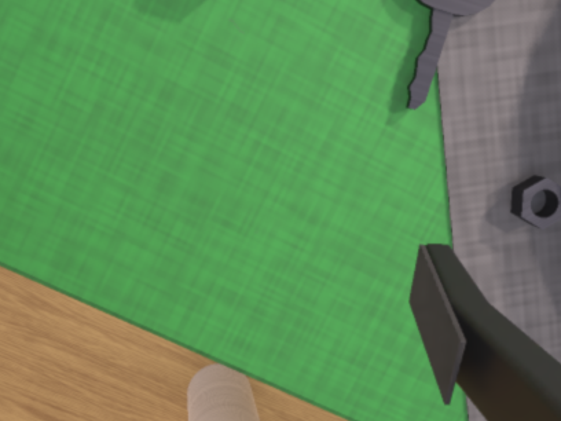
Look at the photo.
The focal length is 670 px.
[request] What's the camera's distance to pixel column 554, row 191?
[a] 0.195 metres
[b] 0.044 metres
[c] 0.093 metres
[d] 0.409 metres
[reply] [a] 0.195 metres
[request] How far does the camera sit from pixel column 150, row 318?
[a] 0.191 metres
[b] 0.379 metres
[reply] [a] 0.191 metres
[request] how far away is pixel column 429, row 223 from the camera in this shot
[a] 0.199 metres
[b] 0.113 metres
[reply] [a] 0.199 metres
[request] How far is pixel column 184, row 25 from me, looking through this camera?
[a] 0.305 metres
[b] 0.522 metres
[c] 0.178 metres
[d] 0.104 metres
[reply] [c] 0.178 metres
[request] Is the camera more than 0.1 metres away from pixel column 69, row 231?
[a] No
[b] Yes
[reply] [b] Yes
